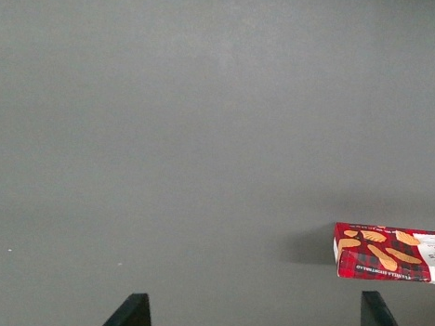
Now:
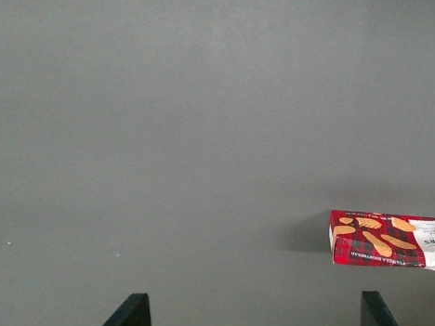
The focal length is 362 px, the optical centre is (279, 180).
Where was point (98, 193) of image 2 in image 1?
[102, 202]
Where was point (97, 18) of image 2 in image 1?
[106, 28]
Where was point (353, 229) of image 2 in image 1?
[358, 243]
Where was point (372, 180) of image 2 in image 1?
[377, 193]
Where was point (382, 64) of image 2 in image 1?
[389, 79]
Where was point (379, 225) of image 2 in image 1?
[384, 238]
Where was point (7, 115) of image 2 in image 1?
[14, 122]
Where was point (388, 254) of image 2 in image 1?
[394, 268]
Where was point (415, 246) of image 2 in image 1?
[419, 260]
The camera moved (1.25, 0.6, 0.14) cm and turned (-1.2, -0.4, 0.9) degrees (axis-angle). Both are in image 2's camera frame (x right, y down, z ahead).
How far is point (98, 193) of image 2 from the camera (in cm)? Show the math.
In image 1: (102, 202)
Lens distortion: small
Corrected for the turn = (102, 202) rotated by (1.2, 0.4, -0.9) degrees = (106, 197)
Disparity in x = 106 - 98 = 8 px, too small to triangulate
Depth by eye ≈ 60.6 cm
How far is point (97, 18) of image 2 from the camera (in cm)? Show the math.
In image 1: (106, 28)
Lens distortion: small
Corrected for the turn = (106, 28) rotated by (1.2, 0.4, -0.9) degrees = (105, 22)
Disparity in x = 105 - 97 = 8 px, too small to triangulate
Depth by eye ≈ 53.3 cm
